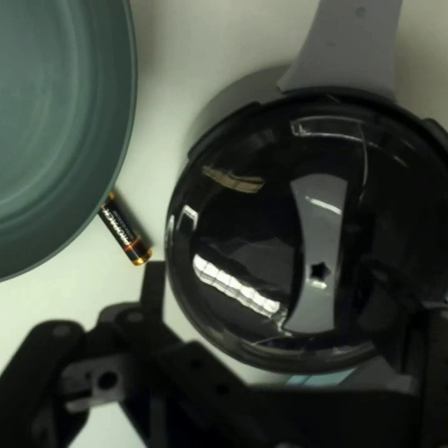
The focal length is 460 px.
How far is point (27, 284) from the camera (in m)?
0.300
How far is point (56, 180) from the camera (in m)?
0.255
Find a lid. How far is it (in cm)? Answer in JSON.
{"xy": [318, 187], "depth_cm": 15.8}
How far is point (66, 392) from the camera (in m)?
0.105
